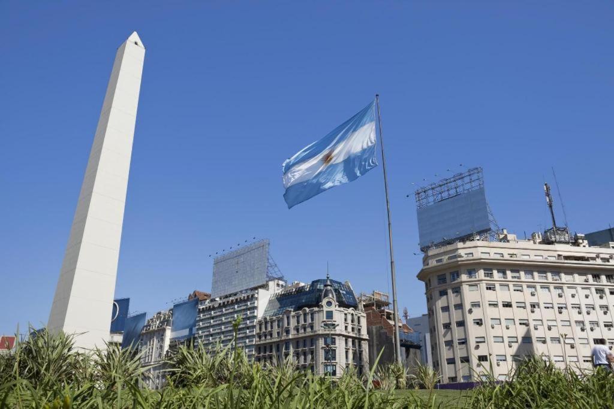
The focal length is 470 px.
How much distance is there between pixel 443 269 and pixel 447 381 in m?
12.8

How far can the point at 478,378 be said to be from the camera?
7.91m

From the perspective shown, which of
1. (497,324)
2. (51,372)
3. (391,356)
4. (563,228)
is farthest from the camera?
(391,356)

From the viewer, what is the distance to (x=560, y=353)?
5097 cm

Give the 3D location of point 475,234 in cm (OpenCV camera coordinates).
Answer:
(2145, 381, 5931)

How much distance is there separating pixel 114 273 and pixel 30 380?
364 inches

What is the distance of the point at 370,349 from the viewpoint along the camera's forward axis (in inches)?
3135

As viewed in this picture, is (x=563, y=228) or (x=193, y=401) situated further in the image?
(x=563, y=228)

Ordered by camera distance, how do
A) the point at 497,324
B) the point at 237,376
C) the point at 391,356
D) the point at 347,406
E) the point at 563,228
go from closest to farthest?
the point at 347,406 < the point at 237,376 < the point at 497,324 < the point at 563,228 < the point at 391,356

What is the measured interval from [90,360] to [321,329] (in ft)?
207

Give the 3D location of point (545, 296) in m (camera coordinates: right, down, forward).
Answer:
(27.52, 10.64, 53.75)

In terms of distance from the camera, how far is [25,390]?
5770 millimetres

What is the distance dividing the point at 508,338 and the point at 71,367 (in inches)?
1942

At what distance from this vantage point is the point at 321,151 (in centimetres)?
1941

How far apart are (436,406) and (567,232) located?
2601 inches

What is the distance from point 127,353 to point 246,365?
14.4 feet

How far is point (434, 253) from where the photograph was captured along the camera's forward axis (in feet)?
189

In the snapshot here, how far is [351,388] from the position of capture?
7395 mm

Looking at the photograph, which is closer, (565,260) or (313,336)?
(565,260)

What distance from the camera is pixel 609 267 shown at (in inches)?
2164

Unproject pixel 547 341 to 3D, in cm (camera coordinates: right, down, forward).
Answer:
(2654, 1507, 5144)

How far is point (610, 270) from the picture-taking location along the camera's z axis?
182 ft

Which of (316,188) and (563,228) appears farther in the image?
(563,228)
